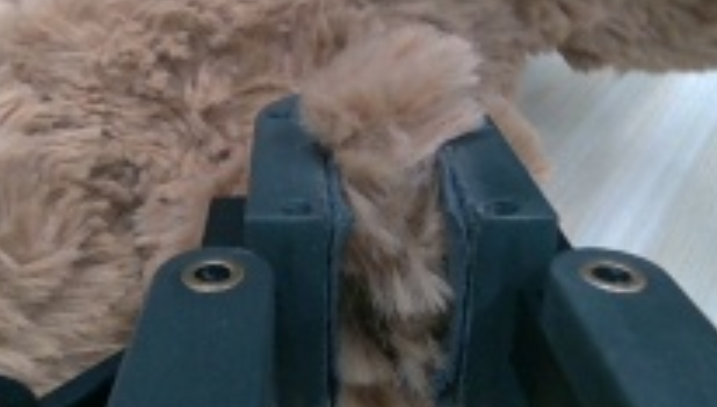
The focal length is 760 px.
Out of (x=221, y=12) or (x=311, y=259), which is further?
(x=221, y=12)

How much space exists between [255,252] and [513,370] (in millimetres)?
30

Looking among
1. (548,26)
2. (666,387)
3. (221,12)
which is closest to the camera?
(666,387)

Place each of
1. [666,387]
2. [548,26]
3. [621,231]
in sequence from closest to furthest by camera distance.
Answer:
[666,387]
[548,26]
[621,231]

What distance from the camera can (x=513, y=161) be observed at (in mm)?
91

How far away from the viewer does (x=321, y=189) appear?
8.5 centimetres

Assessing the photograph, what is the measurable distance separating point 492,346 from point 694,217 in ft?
0.639

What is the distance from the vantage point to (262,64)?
0.124 metres

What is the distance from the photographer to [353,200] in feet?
0.297

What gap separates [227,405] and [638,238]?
8.40 inches

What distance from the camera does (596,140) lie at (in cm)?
26.6

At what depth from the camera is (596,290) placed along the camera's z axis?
0.072m

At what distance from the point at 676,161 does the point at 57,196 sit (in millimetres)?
219

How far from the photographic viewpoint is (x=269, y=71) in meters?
0.124

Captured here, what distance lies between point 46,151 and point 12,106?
13 millimetres

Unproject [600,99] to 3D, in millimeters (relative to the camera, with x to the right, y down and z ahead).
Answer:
(86, -38, 275)

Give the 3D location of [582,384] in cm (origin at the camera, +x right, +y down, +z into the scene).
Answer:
(1.8, 1.5, 6.6)

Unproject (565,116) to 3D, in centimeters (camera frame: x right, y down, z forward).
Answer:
(7.2, -3.1, 27.0)

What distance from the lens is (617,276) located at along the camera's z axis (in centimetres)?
7.5

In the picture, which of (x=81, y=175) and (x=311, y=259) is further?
(x=81, y=175)

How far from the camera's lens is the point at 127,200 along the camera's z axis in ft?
0.367

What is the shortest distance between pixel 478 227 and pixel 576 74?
0.217 metres

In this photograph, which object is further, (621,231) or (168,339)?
(621,231)
